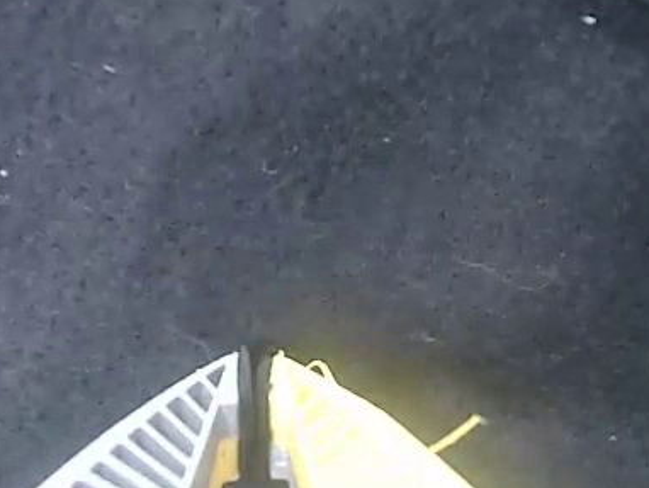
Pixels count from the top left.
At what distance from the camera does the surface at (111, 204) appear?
I'd say 4.6 in.
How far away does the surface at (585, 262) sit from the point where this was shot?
About 4.5 in from the camera.
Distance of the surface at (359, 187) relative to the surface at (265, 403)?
Just about 1.4 in.
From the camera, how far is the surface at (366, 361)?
Approximately 4.6 in.
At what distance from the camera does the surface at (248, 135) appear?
Somewhere near 4.5 in.
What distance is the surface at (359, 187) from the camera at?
It's 4.5 in away.
